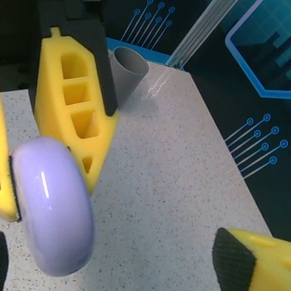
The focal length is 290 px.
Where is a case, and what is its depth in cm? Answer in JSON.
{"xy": [53, 207], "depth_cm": 8.5}
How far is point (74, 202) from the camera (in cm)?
8.6
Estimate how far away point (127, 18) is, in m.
0.798
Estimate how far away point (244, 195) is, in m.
0.661
